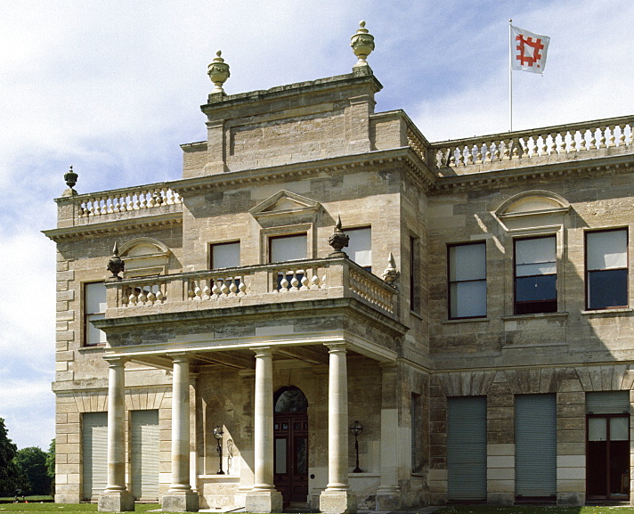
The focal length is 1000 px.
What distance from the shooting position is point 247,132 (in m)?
33.4

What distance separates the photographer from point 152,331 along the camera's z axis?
29073 millimetres

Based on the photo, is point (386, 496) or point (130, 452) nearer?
point (386, 496)

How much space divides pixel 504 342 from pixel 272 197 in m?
8.84

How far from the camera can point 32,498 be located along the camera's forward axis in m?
50.6

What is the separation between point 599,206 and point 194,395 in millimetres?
14363

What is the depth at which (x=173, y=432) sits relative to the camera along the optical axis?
28.7 metres

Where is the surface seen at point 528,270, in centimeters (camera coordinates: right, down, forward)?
(682, 43, 3235)

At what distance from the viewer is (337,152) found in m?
32.0

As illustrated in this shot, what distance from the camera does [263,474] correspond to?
89.5 feet

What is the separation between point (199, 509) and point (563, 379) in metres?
12.0

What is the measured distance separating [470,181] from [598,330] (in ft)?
20.7

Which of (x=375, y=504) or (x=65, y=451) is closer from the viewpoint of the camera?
(x=375, y=504)

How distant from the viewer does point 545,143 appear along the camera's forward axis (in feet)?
107

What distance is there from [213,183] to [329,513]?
1234 centimetres

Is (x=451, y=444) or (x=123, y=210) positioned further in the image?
(x=123, y=210)

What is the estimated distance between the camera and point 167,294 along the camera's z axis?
2948 cm

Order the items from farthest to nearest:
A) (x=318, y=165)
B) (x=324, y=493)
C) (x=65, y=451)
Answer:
(x=65, y=451) → (x=318, y=165) → (x=324, y=493)

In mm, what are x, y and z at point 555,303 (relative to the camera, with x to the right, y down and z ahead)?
(7597, 1480, 32004)

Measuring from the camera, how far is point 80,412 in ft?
125

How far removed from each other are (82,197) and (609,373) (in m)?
21.1

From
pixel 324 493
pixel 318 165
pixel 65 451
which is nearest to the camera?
pixel 324 493

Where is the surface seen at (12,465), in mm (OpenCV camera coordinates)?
(-24314, 16656, 78917)
